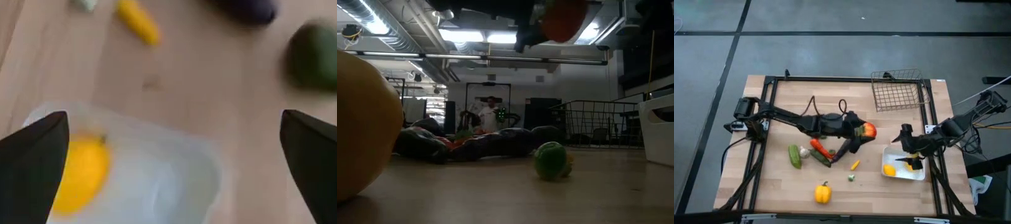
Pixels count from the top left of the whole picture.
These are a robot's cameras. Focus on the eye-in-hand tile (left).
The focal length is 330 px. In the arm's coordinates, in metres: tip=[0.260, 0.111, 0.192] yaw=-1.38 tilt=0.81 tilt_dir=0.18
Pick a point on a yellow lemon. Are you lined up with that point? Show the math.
Yellow lemon: pixel (75, 174)
Spot straight below the gripper: (148, 191)
Offset right in the picture ≈ -0.055 m
Offset up in the picture ≈ 0.007 m
Picture right, in the arm's axes = (cos(yaw), sin(yaw)) = (cos(-1.38), sin(-1.38)) = (0.190, -0.982)
Picture up, in the arm's axes = (-sin(yaw), cos(yaw)) = (0.982, 0.190)
Move = offset right × picture right + offset up × picture up = -0.055 × (0.190, -0.982) + 0.007 × (0.982, 0.190) = (-0.004, 0.055) m
Goal = tip + move = (0.260, 0.111) + (-0.004, 0.055) = (0.256, 0.166) m
Distance to move = √((-0.004)² + 0.055²) = 0.055 m
Lined up (within 0.02 m)? 0.055 ≥ 0.02, so no
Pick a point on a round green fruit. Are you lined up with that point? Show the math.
Round green fruit: pixel (322, 57)
Spot straight below the gripper: (148, 191)
Offset right in the picture ≈ 0.154 m
Offset up in the picture ≈ 0.108 m
Picture right, in the arm's axes = (cos(yaw), sin(yaw)) = (cos(-1.38), sin(-1.38)) = (0.190, -0.982)
Picture up, in the arm's axes = (-sin(yaw), cos(yaw)) = (0.982, 0.190)
Move = offset right × picture right + offset up × picture up = 0.154 × (0.190, -0.982) + 0.108 × (0.982, 0.190) = (0.135, -0.131) m
Goal = tip + move = (0.260, 0.111) + (0.135, -0.131) = (0.395, -0.020) m
Distance to move = √(0.135² + (-0.131)²) = 0.188 m
Lined up (within 0.02 m)? 0.188 ≥ 0.02, so no
